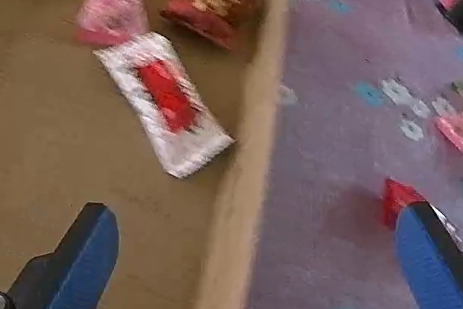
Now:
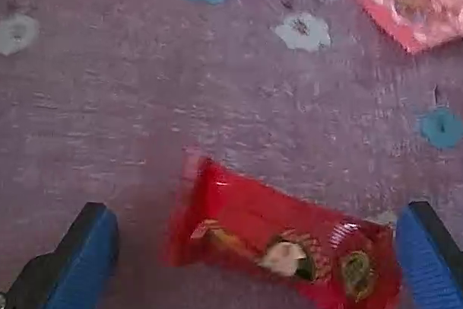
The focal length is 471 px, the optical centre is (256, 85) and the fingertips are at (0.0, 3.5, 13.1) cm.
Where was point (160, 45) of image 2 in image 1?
[356, 121]
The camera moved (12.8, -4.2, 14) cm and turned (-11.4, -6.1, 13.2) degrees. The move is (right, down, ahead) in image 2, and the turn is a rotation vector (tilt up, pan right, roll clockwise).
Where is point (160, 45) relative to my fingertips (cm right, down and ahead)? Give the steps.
Match in image 1: (356, 121)
Lens distortion: small
Corrected for the turn = (356, 121) rotated by (11.4, 6.1, -13.2) degrees = (406, -3)
Parallax in x = 406 - 160 = 246 px
Pixels from centre = 406 - 256 = 150 px
Depth = (focal length * move right - pixels from centre * move ahead) / parallax = (471 * 12.8 - 150 * 14) / 246 = (6028.8 - 2100) / 246 = 3928.8 / 246 = 16.0 cm
Right of the camera = (x - centre x) * depth / focal length = (160 - 256) * 16.0 / 471 = -3.3 cm
Down from the camera = (y - centre y) * depth / focal length = (45 - 85) * 16.0 / 471 = -1.4 cm
Offset = (right, down, depth) - fingertips = (-3.3, -1.4, 16.0) - (0.0, 3.5, 13.1) = (-3.3, -4.9, 2.9) cm
Between the fingers? no
